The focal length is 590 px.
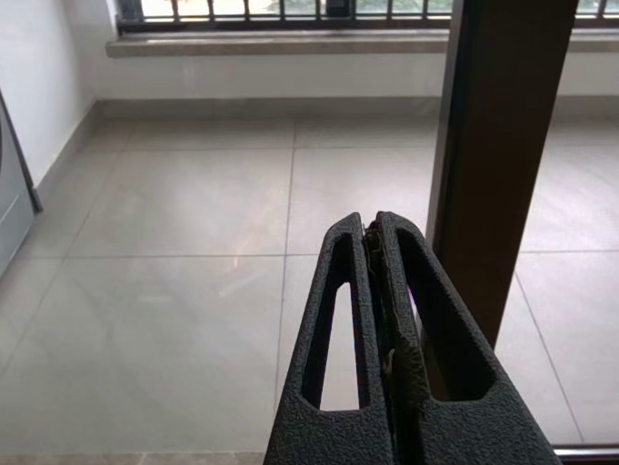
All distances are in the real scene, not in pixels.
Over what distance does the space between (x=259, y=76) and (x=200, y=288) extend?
968mm

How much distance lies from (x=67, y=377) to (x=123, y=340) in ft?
0.410

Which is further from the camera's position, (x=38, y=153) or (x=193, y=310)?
(x=38, y=153)

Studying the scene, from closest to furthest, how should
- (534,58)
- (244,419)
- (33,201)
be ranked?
1. (534,58)
2. (244,419)
3. (33,201)

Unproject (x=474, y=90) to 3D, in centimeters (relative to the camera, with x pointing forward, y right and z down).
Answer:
(53.9, 15.2, -13.1)

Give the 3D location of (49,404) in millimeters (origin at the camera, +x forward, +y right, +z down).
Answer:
(1135, -503, 331)

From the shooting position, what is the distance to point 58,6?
6.264 ft

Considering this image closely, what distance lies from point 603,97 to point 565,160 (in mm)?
360

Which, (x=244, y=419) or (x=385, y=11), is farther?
(x=385, y=11)

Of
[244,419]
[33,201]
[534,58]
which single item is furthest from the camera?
[33,201]

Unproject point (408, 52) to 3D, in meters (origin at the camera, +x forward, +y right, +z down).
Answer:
(1.978, 0.332, -0.607)

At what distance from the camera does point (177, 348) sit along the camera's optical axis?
1190mm

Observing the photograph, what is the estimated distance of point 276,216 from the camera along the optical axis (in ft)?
4.898

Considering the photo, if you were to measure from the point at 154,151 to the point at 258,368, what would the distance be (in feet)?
2.780

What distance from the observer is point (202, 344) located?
119.1cm

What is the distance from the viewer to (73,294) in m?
1.316

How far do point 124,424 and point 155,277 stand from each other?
1.161 ft

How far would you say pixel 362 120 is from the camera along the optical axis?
1.850 meters

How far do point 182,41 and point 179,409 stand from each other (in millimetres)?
1369

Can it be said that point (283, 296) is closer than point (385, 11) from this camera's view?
Yes

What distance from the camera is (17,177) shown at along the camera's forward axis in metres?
1.569

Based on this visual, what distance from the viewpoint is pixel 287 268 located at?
1.343 meters

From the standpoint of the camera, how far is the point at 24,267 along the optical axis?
1.373 metres
